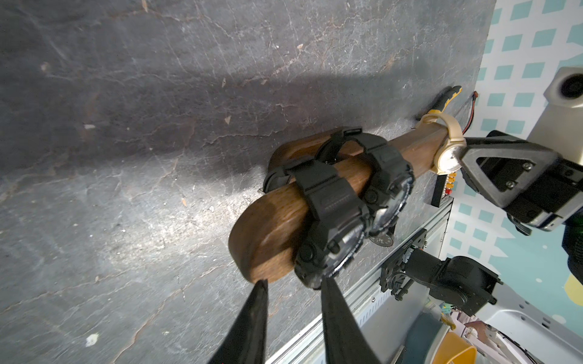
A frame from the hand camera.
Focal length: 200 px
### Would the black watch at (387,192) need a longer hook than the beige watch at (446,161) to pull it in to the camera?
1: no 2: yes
1

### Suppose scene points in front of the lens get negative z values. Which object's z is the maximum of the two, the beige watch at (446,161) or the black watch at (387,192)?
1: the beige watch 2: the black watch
2

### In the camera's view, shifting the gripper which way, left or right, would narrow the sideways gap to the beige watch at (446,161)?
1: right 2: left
1

